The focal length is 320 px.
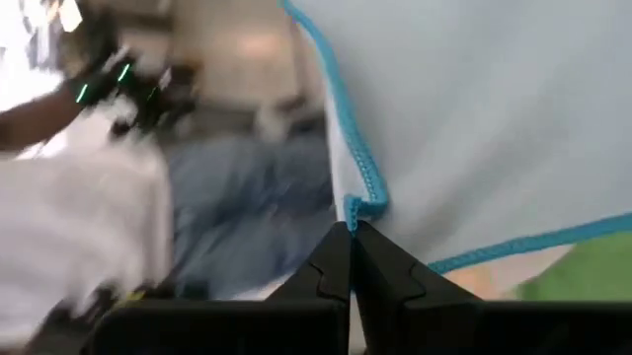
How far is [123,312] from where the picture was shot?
0.114 ft

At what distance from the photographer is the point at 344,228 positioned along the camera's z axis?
97 mm

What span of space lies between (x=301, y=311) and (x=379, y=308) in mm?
42

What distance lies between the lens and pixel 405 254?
7.8 centimetres

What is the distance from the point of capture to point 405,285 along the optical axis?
0.207 feet

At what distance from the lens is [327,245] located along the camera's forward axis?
8.5 cm

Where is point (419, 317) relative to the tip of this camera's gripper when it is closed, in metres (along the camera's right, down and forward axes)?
(0.006, 0.004, -0.058)

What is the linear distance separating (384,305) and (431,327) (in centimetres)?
2.1

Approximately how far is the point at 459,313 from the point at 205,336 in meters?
0.030

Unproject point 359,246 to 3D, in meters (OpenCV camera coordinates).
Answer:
(0.011, 0.018, 0.086)

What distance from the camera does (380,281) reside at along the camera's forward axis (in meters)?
0.070

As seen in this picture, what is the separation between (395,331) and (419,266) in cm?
1.6

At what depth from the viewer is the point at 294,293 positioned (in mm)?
60

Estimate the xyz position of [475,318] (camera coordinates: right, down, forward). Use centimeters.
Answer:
(1.8, 1.6, 3.5)

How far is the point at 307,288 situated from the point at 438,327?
2.6 cm

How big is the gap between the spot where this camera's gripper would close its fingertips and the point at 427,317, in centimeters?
6.2

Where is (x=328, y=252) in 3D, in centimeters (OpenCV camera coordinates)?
(0.3, 1.8, 7.9)

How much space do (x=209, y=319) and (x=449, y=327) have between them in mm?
30

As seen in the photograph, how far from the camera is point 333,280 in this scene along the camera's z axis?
6.5 cm

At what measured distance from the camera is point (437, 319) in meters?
0.044
